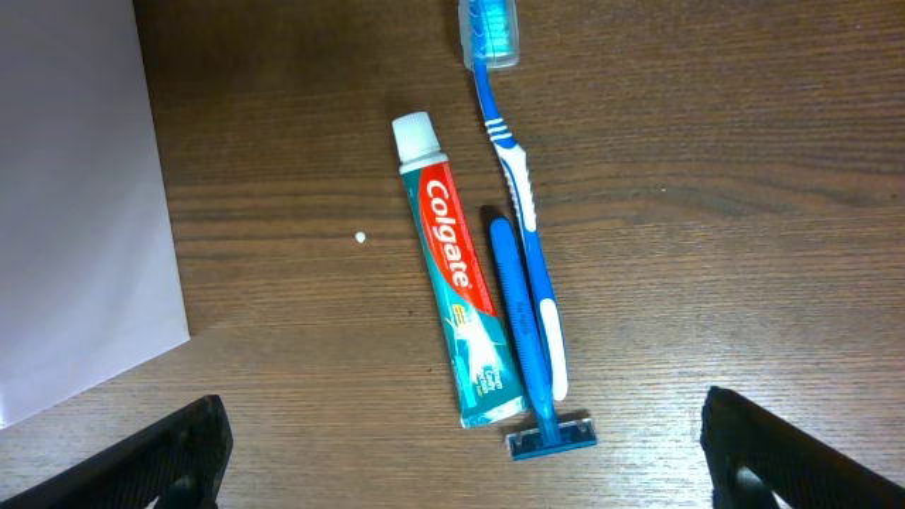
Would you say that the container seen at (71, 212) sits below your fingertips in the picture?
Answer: no
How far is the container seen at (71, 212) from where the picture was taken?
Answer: 16.8 cm
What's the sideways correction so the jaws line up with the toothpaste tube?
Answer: right by 0.3 cm
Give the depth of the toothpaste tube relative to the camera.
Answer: 20.0 cm
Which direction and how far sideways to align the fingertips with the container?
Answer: left by 14.0 cm
